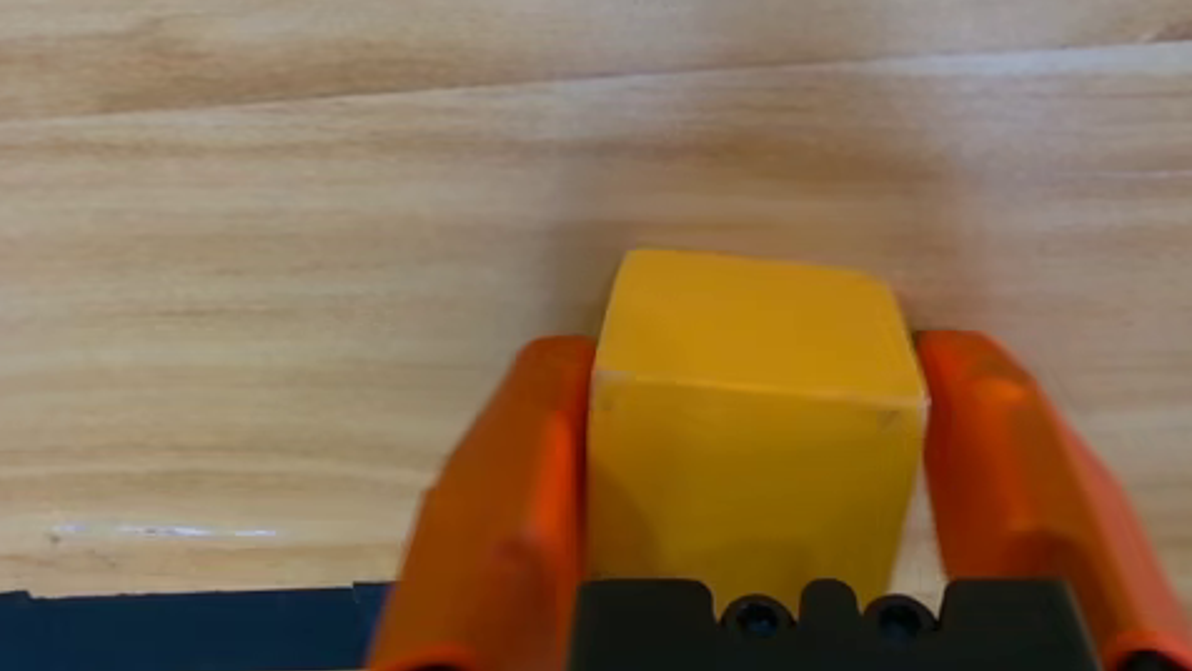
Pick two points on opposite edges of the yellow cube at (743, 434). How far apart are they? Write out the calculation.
Real size ≈ 3.9 cm
Endpoints: (588, 418), (919, 454)
Apparent size = √((919 − 588)² + (454 − 418)²) = 333 px
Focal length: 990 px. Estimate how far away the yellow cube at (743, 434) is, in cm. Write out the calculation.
Depth = focal length × real size ÷ apparent size = 990 × 3.9 ÷ 333 = 11.6 cm
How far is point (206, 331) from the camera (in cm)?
15.5
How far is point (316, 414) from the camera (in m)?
0.16
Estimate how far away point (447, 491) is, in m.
0.11
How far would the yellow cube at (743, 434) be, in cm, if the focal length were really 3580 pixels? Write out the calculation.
Depth = focal length × real size ÷ apparent size = 3580 × 3.9 ÷ 333 = 41.9 cm
